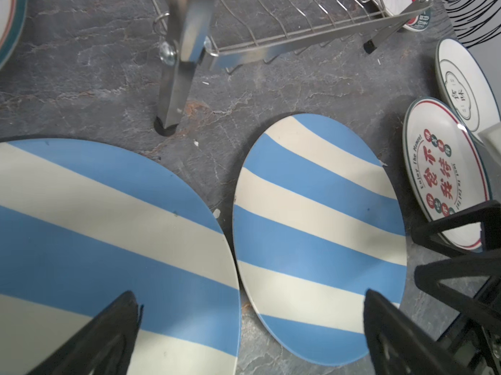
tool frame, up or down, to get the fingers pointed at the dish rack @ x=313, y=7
For pointing at the dish rack @ x=313, y=7, the required vertical shift in the end effector's frame is up.
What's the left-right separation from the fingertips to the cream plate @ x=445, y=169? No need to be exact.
Close to 287 millimeters to the right.
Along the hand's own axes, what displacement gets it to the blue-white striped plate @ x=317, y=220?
The gripper should go 64 millimeters to the right, 60 millimeters down and 119 millimeters forward.
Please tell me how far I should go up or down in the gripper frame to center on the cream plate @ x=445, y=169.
For the arm to point straight at the cream plate @ x=445, y=169, its up/down shift in the gripper frame is 79 millimeters down.
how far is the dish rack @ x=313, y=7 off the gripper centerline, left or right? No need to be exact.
About 82 millimeters to the right, I think.
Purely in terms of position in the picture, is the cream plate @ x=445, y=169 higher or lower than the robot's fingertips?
In the picture, the cream plate @ x=445, y=169 appears higher than the robot's fingertips.
